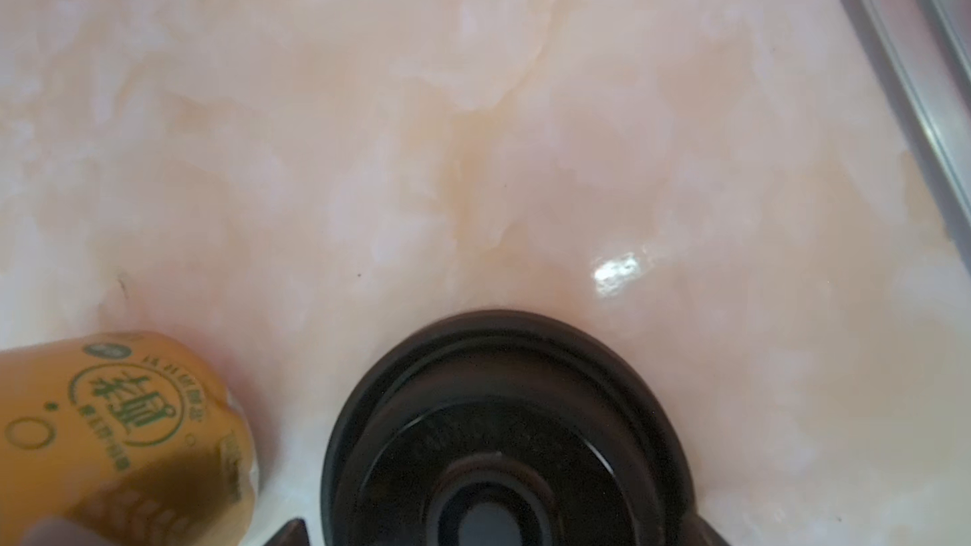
**Question:** Turn this picture upside down. Is the black sip lid @ (502, 389) then on the left or right of the green drink can @ (19, 458)?
[a] right
[b] left
**Answer:** b

**Question:** A robot computes the horizontal offset from the black sip lid @ (502, 389) to the green drink can @ (19, 458) in image pixels, with x increasing rightward. Is that offset positive or negative?
[a] positive
[b] negative
**Answer:** b

